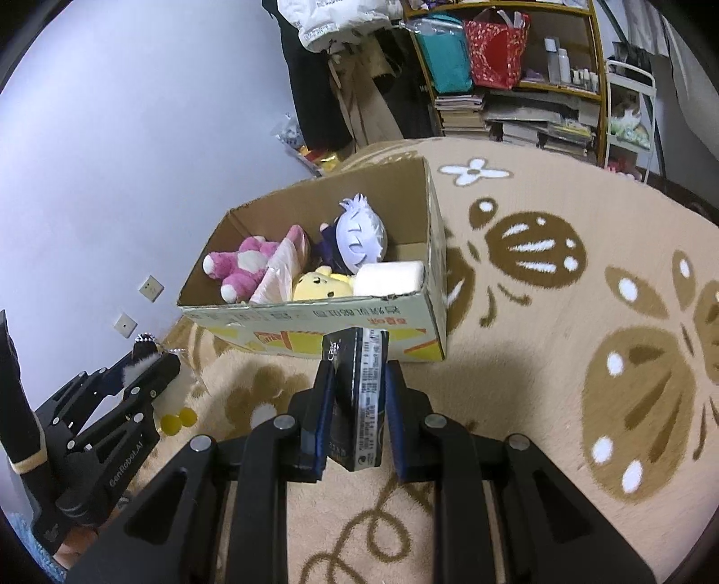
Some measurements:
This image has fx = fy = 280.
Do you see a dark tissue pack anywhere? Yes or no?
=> yes
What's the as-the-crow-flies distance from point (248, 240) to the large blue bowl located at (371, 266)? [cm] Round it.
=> I can't answer that: there isn't a large blue bowl in the photo.
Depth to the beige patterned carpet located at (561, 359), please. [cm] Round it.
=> 18 centimetres
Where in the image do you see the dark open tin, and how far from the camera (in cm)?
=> The camera can't see the dark open tin from here.
